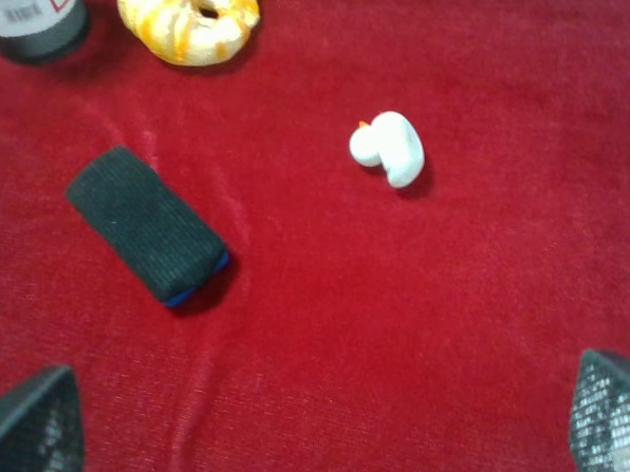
More than 0.3m between the camera and the spot at pixel 479,290? (yes/no)
yes

For this image, determine the depth of the spot at pixel 608,423.
0.108m

I need to know if the spot at pixel 16,154 is closer than 0.26m to the camera. (yes/no)
no

I need to know: is the spot at pixel 373,284 nearer the camera than the spot at pixel 228,27 is? (yes/no)
yes

Estimate the true distance between the spot at pixel 16,154 and the spot at pixel 228,27.
0.187m

Range to the spot at pixel 385,140?
0.434m

In this image, is the spot at pixel 208,143 over 0.3m away from the camera? (yes/no)
yes

